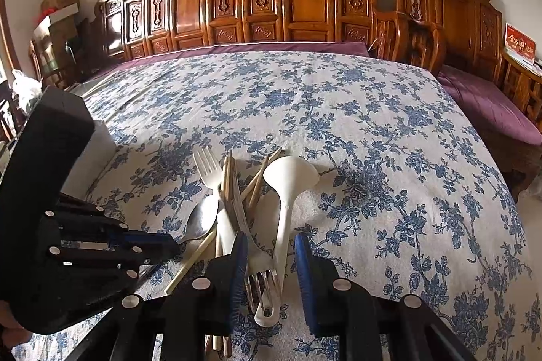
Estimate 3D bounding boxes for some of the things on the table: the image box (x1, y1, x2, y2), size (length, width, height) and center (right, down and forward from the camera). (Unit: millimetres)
1. white plastic ladle: [255, 156, 319, 327]; [148, 49, 25]; [3, 41, 185] mm

